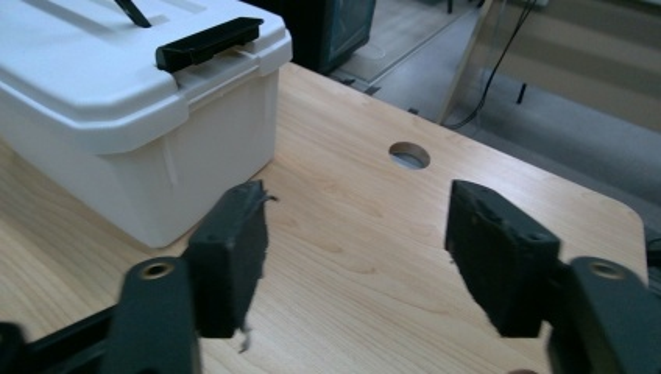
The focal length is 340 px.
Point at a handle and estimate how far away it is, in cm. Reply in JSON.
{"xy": [186, 52], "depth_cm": 18.7}
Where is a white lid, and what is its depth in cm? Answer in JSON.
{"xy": [78, 72], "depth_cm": 18.4}
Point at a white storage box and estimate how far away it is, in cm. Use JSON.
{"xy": [147, 136], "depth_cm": 18.9}
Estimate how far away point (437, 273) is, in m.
0.29
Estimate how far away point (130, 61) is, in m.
0.20
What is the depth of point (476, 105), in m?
1.72
